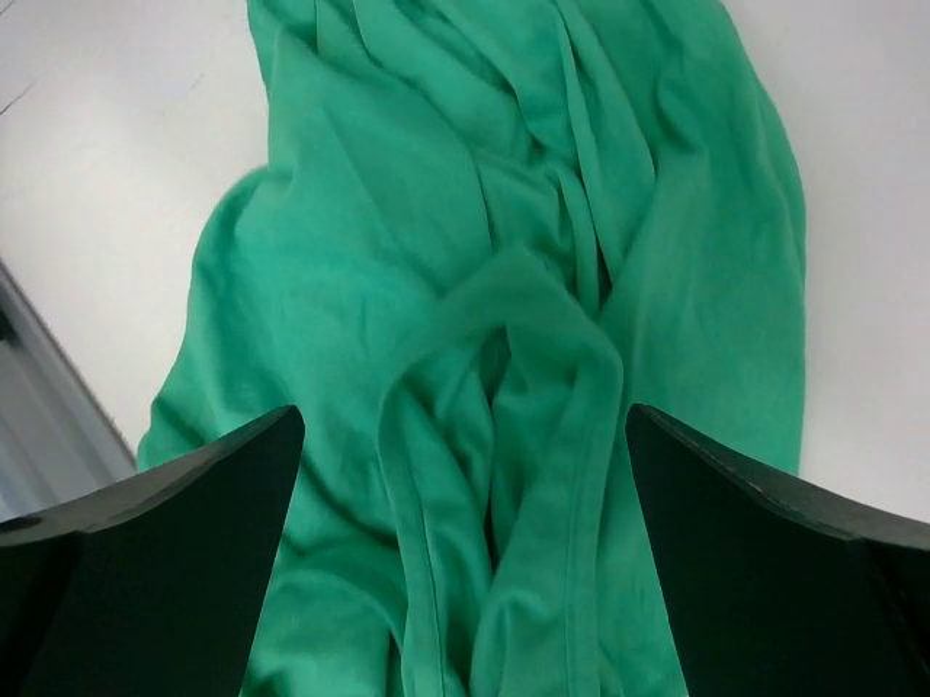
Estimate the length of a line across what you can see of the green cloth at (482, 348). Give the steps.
Physical size ≈ 24.7 cm
Endpoints: (182, 348), (802, 348)
Size in the image = 802 − 182 = 620 px
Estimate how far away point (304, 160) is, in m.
0.196
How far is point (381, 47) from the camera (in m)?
0.211
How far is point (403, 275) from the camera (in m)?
0.203
